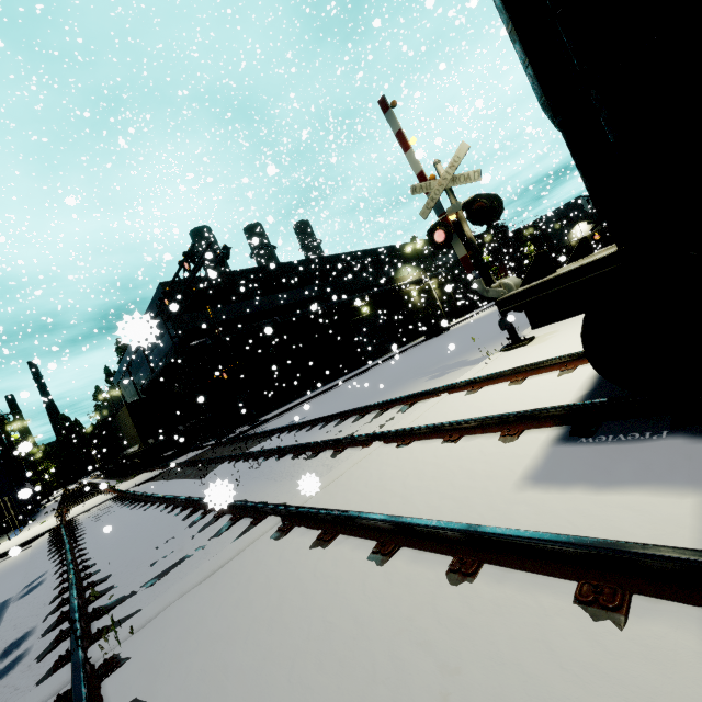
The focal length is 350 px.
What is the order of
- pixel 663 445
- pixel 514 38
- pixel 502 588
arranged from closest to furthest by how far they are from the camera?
1. pixel 502 588
2. pixel 663 445
3. pixel 514 38

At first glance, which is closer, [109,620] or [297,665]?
[297,665]

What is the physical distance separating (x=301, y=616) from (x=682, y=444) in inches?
116

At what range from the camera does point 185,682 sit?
229 centimetres

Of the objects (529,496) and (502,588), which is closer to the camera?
(502,588)

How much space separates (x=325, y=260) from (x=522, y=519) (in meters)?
32.1

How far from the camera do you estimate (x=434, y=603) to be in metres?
2.05

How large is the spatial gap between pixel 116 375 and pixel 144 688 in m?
48.5

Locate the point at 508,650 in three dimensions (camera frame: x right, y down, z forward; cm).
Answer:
(72, 138, 161)

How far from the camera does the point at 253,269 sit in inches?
1095

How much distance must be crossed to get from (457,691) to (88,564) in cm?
753

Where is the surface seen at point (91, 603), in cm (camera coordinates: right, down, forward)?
(-333, 324, 450)

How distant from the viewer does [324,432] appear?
948cm

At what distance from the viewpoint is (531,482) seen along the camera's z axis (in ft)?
9.24

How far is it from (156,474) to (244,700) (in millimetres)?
17823

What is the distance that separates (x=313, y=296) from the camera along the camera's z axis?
3083 centimetres

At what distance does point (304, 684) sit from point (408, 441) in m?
3.38

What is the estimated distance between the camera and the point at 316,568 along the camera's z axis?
2.94m

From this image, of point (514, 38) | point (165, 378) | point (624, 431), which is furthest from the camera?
point (165, 378)

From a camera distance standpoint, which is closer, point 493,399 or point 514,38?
point 493,399

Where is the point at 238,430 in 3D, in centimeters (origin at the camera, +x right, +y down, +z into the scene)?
(-696, 492, 2172)

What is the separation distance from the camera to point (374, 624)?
82.6 inches

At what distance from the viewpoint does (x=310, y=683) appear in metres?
1.89
